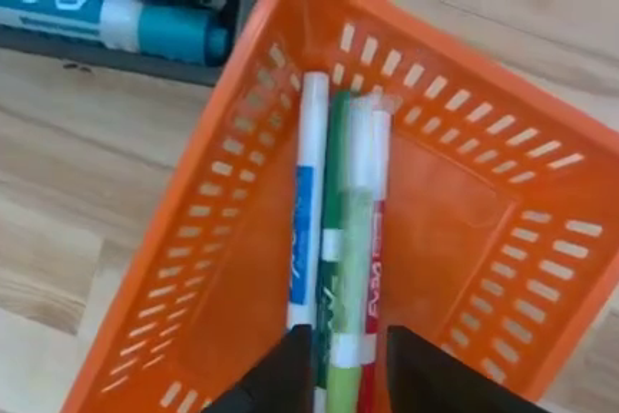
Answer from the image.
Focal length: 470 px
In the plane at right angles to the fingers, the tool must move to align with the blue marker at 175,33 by 5.3 centimeters to the left and 7.2 centimeters up.
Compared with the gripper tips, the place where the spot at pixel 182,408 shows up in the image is lower.
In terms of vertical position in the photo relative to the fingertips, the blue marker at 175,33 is further up.
